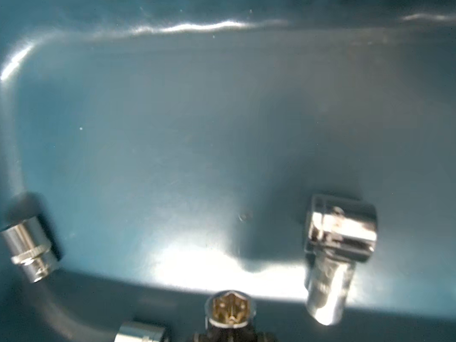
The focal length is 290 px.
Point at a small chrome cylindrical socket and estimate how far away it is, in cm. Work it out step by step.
Position in the image: (26, 238)
Edges: (17, 223), (44, 277)
Span in pixels = sqrt((44 - 17)^2 + (277 - 223)^2) = 60 px
True span ≈ 2.6 cm
Distance from the camera = focal length * true span / span in pixels = 290 * 2.6 / 60 = 12.6 cm
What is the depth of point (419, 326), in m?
0.114
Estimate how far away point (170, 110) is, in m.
0.110
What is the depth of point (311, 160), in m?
0.106
